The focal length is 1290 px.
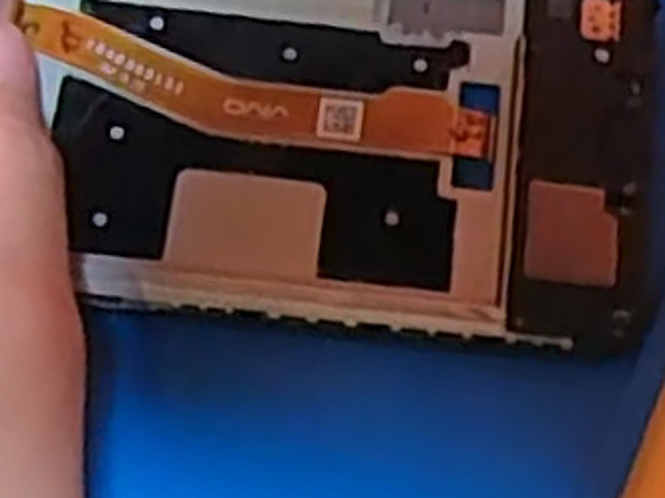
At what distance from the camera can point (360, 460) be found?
0.646ft

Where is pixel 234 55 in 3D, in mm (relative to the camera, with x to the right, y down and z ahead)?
(-16, -33, 219)

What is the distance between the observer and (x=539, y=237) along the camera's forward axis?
0.201m

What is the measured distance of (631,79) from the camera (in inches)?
8.42

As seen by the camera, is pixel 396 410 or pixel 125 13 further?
pixel 125 13

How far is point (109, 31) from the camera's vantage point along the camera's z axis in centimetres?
21.8

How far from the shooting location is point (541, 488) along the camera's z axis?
0.641 feet

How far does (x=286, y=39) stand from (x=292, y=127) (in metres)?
0.017

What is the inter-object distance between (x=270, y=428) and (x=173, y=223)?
0.120ft

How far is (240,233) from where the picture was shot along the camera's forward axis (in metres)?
0.207

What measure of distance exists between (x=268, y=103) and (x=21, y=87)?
0.040 meters

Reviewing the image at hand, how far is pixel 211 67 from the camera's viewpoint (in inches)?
8.57

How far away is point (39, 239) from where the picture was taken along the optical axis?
18.1 centimetres

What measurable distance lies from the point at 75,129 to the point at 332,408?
0.063m

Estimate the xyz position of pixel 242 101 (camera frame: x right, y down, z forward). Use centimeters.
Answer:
(-1.5, -2.4, 21.5)

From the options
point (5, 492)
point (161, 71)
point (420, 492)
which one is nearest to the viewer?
point (5, 492)

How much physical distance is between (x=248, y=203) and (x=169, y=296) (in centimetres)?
2.1

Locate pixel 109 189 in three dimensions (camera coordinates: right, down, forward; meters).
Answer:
(-0.036, -0.009, 0.209)

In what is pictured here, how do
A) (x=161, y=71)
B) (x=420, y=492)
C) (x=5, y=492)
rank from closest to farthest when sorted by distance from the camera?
(x=5, y=492) < (x=420, y=492) < (x=161, y=71)

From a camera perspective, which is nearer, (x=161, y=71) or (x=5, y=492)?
(x=5, y=492)

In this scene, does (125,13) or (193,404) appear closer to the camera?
(193,404)

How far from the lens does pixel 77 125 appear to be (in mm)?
213

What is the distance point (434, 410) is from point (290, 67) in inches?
2.48
